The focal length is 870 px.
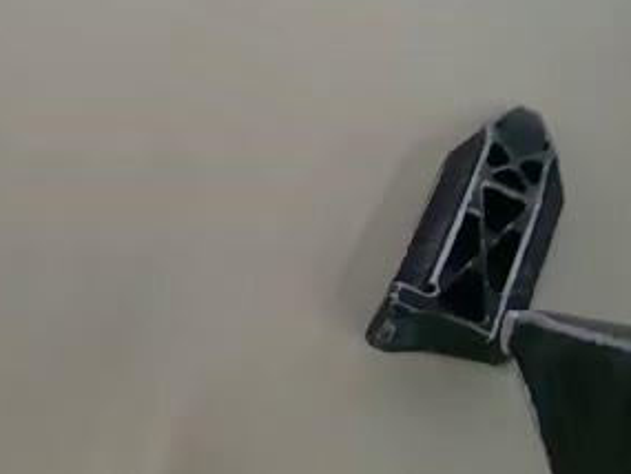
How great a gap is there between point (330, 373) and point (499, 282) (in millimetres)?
39

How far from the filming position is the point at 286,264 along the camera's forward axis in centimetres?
20.0

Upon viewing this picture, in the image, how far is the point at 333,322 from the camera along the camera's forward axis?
19.3 centimetres

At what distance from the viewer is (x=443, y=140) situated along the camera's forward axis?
0.727ft

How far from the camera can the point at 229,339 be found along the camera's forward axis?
0.188 metres

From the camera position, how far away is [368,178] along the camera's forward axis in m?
0.215

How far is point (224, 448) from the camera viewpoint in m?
0.173

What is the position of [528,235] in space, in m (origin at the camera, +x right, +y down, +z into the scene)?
(0.044, 0.000, 0.192)

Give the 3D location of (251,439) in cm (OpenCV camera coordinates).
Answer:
(-1.3, 4.1, 17.5)

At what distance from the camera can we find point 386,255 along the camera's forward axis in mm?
203

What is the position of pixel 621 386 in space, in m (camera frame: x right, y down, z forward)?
(0.028, 0.014, 0.086)

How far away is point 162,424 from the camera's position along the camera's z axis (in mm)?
175

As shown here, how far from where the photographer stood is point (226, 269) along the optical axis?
198mm
